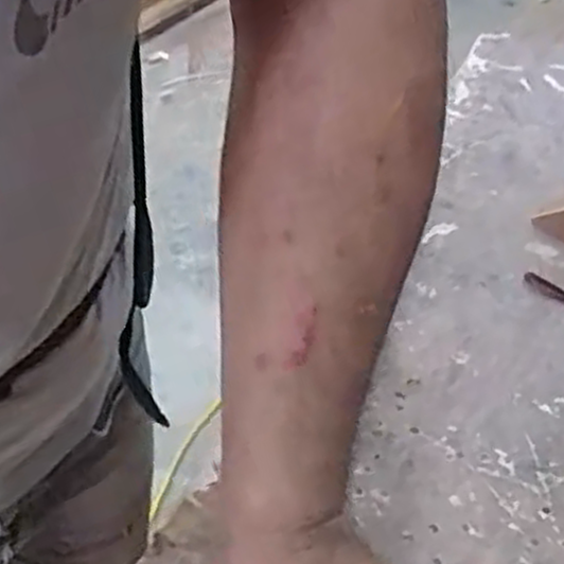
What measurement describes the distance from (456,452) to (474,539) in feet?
0.222

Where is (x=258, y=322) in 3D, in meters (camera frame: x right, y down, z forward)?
(-0.008, 0.015, 0.296)

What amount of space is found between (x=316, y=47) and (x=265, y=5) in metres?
0.024

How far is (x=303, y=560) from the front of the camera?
262 millimetres

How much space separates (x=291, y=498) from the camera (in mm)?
271

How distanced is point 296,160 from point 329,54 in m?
0.039

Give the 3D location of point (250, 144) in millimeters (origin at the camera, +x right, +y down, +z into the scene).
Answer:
(-11, -51, 321)

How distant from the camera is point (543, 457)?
0.555 meters

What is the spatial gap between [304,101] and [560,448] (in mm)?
365

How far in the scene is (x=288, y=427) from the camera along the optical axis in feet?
0.916

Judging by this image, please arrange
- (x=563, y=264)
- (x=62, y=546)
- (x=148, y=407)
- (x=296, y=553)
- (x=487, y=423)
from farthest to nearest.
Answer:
(x=563, y=264) → (x=62, y=546) → (x=487, y=423) → (x=148, y=407) → (x=296, y=553)

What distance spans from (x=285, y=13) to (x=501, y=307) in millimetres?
436

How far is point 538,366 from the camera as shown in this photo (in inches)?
24.57

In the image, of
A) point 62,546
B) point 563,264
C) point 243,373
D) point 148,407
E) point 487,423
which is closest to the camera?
point 243,373

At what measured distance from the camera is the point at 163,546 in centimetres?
49.9

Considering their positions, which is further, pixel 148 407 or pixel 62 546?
pixel 62 546

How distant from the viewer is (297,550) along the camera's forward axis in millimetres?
264

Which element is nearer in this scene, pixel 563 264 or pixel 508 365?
pixel 508 365

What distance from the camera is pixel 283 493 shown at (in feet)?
0.889

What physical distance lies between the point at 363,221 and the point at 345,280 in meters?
0.023

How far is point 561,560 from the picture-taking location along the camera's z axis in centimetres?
49.1

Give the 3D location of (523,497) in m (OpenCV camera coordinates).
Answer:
(0.158, 0.141, 0.528)
